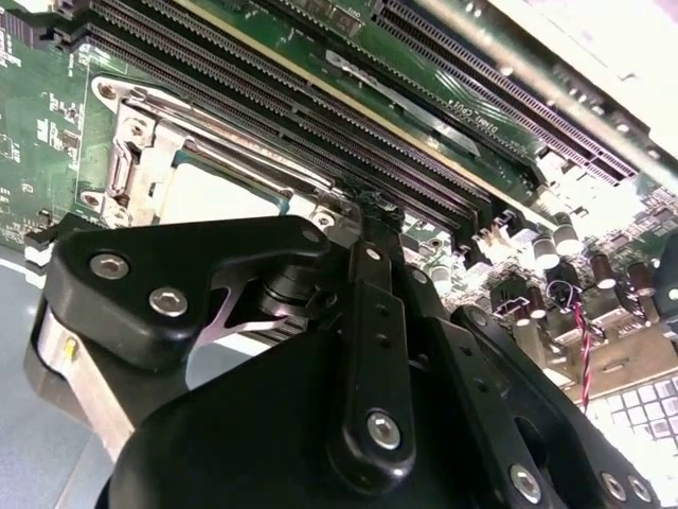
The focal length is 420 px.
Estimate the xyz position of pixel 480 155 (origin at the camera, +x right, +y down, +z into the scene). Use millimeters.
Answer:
(39, -26, 114)

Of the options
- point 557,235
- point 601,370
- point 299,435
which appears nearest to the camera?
point 299,435

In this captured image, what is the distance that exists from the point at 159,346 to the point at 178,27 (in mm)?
89

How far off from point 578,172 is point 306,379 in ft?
0.36

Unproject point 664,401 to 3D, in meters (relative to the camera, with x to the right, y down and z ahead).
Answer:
(0.117, 0.053, 0.148)

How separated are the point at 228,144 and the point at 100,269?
77 millimetres

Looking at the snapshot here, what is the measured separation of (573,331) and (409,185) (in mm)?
95

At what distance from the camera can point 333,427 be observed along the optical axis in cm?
6.4

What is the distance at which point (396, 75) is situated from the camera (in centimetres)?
11.7

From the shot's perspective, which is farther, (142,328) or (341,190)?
(341,190)

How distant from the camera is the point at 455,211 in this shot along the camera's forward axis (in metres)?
0.15

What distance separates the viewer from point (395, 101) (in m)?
0.10

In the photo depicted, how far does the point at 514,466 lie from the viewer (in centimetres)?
6.5

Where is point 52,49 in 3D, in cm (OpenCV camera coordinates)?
(-8.5, -6.1, 12.5)

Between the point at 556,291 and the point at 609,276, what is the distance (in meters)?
0.02

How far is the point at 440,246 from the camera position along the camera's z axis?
16.7 centimetres

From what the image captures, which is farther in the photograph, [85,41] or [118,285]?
[85,41]

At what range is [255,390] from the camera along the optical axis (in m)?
0.07

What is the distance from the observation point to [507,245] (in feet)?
0.45

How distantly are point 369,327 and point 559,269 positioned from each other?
113mm

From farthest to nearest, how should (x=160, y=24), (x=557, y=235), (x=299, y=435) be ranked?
1. (x=557, y=235)
2. (x=160, y=24)
3. (x=299, y=435)

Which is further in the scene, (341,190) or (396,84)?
(341,190)

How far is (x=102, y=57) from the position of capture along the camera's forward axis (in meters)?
0.12
